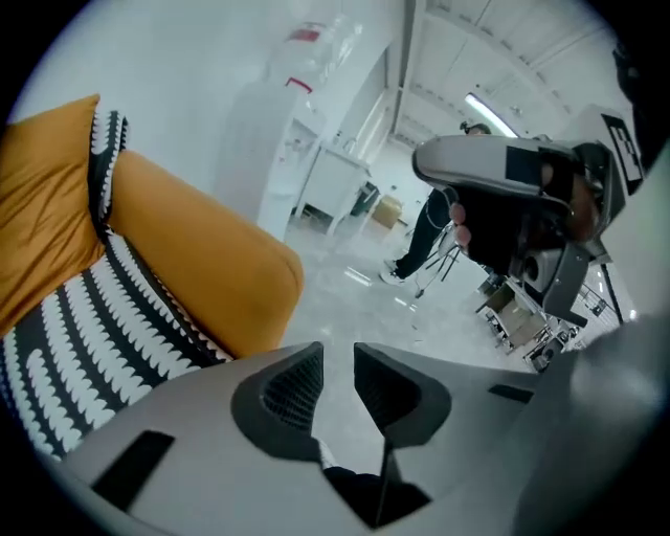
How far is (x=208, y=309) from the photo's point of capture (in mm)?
136

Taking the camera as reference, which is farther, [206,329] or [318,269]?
[318,269]

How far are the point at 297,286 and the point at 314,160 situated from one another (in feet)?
5.42

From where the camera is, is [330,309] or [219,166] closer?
[219,166]

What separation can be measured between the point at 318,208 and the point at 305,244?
0.56 meters

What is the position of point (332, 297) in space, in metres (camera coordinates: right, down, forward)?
(-0.022, 0.192, 0.935)

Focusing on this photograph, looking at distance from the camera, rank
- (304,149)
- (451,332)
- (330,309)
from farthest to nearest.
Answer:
(451,332) > (330,309) > (304,149)

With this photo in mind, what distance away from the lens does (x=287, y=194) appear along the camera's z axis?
71.2cm

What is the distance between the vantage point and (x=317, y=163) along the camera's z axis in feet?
4.61

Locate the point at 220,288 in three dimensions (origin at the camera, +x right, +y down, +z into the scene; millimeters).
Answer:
(-108, 21, 128)

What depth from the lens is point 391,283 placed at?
1.36 metres

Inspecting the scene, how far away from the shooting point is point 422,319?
3.722ft

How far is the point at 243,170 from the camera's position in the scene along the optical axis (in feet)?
1.73

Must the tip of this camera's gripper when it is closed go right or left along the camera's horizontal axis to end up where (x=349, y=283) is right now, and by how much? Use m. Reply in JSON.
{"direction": "right", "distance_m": 0.087}

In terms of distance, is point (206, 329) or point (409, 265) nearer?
point (206, 329)

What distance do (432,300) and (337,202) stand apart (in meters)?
1.42

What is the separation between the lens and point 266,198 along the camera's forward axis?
58.8 centimetres

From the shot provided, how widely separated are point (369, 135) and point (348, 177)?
2.46 m

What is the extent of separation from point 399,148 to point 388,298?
5.00m

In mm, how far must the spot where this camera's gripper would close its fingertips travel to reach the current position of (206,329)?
166

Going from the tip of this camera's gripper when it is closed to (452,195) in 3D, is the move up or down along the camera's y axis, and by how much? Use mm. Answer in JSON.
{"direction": "up", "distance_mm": 106}

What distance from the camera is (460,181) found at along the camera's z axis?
74 mm

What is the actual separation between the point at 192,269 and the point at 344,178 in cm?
159.1

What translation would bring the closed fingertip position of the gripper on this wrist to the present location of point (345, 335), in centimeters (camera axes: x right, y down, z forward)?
(4.2, 29.8, 64.8)

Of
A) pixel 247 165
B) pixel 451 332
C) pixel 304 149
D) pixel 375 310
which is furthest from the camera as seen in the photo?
pixel 451 332

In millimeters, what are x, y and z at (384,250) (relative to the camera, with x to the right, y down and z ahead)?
(640, -201, 2020)

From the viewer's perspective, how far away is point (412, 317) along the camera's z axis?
110.7 centimetres
